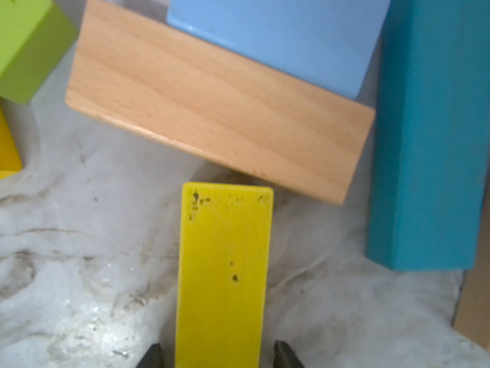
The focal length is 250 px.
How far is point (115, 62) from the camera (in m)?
0.070
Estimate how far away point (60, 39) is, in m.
0.077
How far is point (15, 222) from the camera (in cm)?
8.8
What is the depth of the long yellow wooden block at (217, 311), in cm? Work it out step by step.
True span ≈ 2.6 cm
Edge pixels: (177, 309), (262, 314)
Span in the image = sqrt((262 - 177)^2 + (314 - 309)^2) = 85 px
Depth = focal length * true span / span in the image = 250 * 2.6 / 85 = 7.6 cm
